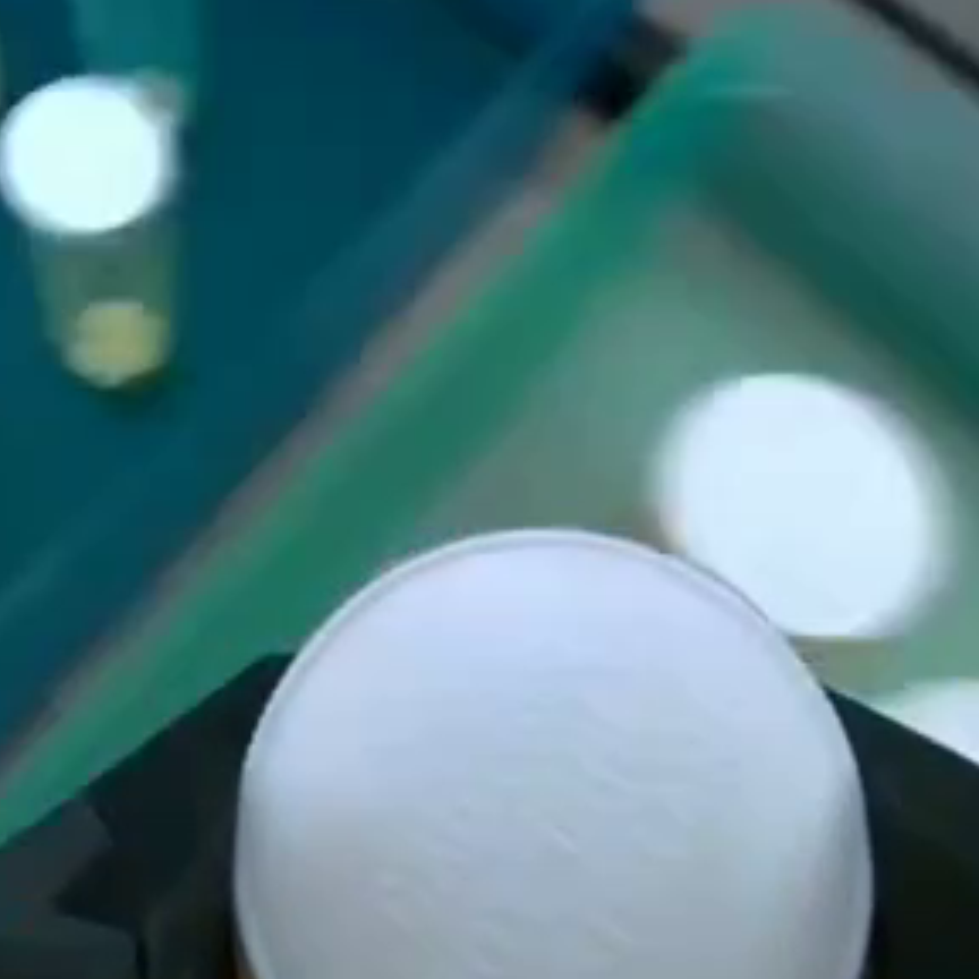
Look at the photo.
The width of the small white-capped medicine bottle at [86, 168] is 0.025 m.
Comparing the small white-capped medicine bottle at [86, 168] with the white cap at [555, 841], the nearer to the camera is the white cap.
